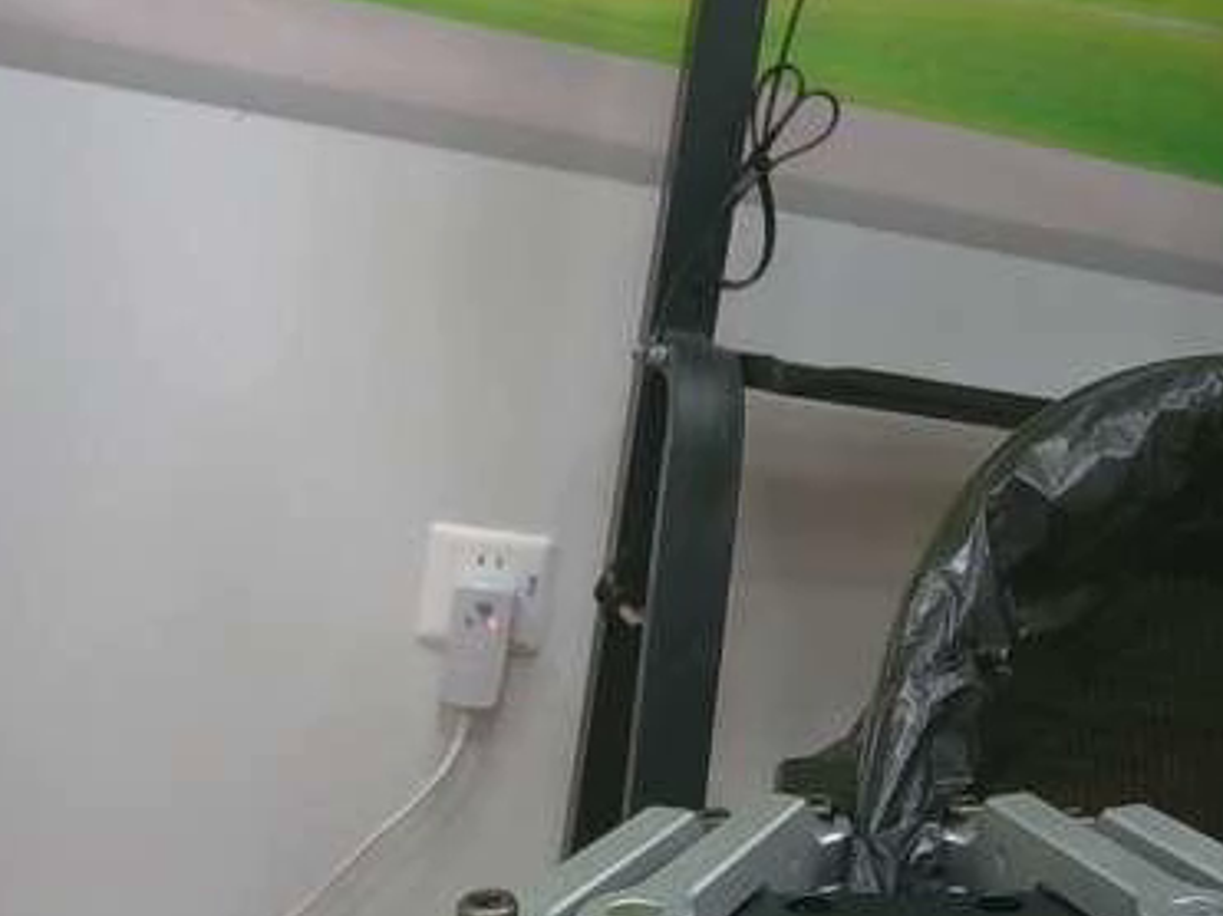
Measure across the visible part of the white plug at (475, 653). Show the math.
Actual span ≈ 9.1 cm
Edges: (468, 705), (487, 575)
Span in the image = √((487 − 468)² + (705 − 575)²) = 131 px
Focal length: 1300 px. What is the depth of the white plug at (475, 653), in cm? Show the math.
Depth = focal length × actual span ÷ span in the image = 1300 × 9.1 ÷ 131 = 90.3 cm
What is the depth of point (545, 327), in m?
0.917
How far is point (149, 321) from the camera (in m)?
0.854
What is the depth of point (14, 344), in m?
0.836
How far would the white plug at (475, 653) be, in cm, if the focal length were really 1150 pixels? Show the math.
Depth = focal length × actual span ÷ span in the image = 1150 × 9.1 ÷ 131 = 79.9 cm
